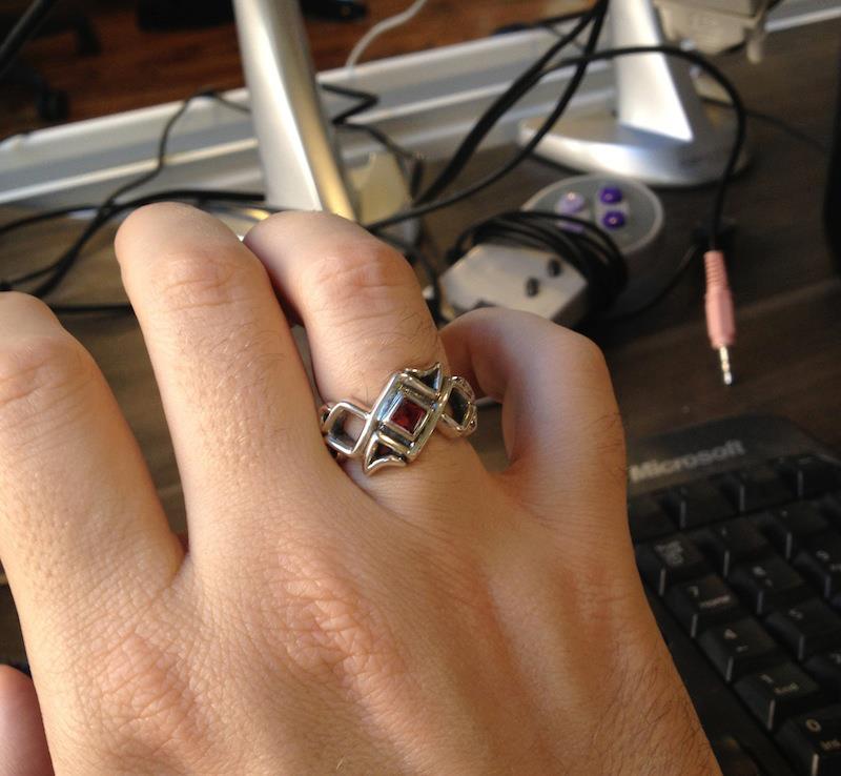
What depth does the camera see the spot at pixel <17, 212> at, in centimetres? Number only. 48.7
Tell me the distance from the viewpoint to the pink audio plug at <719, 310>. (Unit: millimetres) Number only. 402
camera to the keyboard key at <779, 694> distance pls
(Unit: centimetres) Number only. 31.7
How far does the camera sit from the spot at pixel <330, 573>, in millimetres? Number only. 280
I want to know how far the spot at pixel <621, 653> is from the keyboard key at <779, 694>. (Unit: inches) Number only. 1.7
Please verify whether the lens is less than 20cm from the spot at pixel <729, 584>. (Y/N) N
